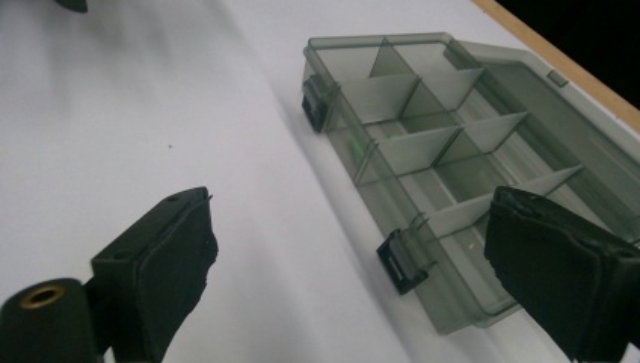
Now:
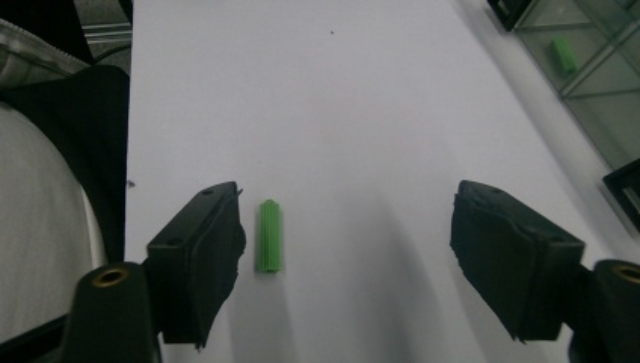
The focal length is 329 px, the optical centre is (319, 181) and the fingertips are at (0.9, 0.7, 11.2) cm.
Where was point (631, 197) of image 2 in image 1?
[393, 264]
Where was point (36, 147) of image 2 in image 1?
out of view
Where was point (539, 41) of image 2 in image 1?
[343, 138]
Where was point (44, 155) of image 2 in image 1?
out of view
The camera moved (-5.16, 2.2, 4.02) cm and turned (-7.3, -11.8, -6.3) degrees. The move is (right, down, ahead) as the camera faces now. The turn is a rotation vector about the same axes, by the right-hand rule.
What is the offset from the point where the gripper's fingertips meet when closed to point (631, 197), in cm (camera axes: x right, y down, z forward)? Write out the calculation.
Match in image 1: (393, 264)
Lens distortion: small
With the camera's turn undone = (393, 264) rotated by (7.3, 11.8, 6.3) degrees = (458, 236)
Disparity in x = 458 - 631 = -173 px
Pixels from centre = 458 - 319 = 139 px
Depth = (focal length * move right - pixels from centre * move ahead) / disparity = (329 * (-5.16) - 139 * 4.02) / (-173) = (-1697.64 - 558.78) / (-173) = -2256.42 / (-173) = 13.0 cm
Right of the camera = (x - centre x) * depth / focal length = (631 - 319) * 13.0 / 329 = 12.3 cm
Down from the camera = (y - centre y) * depth / focal length = (197 - 181) * 13.0 / 329 = 0.6 cm
From the fingertips = (right, down, depth) - fingertips = (12.3, 0.6, 13.0) - (0.9, 0.7, 11.2) = (11.4, -0.1, 1.8) cm
Between the fingers? no
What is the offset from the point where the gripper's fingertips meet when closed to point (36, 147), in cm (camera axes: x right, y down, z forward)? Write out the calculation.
Match in image 1: out of view, so can't triangulate
Depth ~ 16.5 cm
Right of the camera = (x - centre x) * depth / focal length = (36 - 319) * 16.5 / 329 = -14.2 cm
Down from the camera = (y - centre y) * depth / focal length = (147 - 181) * 16.5 / 329 = -1.7 cm
From the fingertips = (right, down, depth) - fingertips = (-14.2, -1.7, 16.5) - (0.9, 0.7, 11.2) = (-15.1, -2.4, 5.3) cm
Between the fingers? no
